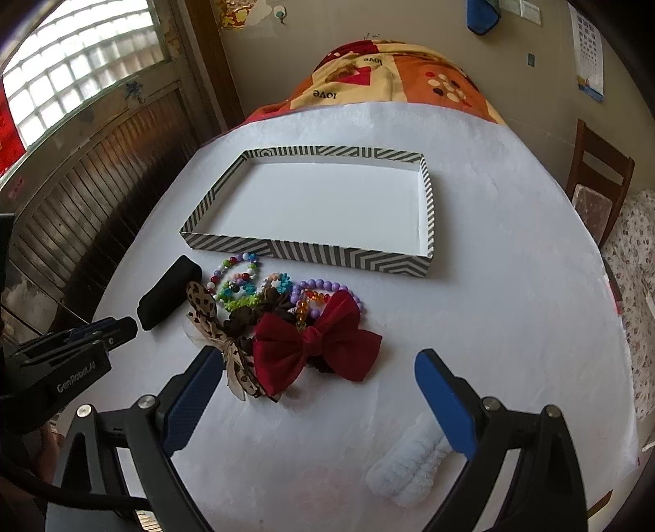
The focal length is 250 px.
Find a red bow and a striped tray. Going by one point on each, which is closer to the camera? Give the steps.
Red bow: at (281, 350), depth ≈ 19.3 cm
Striped tray: at (319, 253), depth ≈ 27.4 cm
Comparison: 19.3 < 27.4
Answer: red bow
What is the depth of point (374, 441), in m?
0.18
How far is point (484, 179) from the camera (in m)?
0.35
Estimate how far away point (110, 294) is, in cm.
32.1
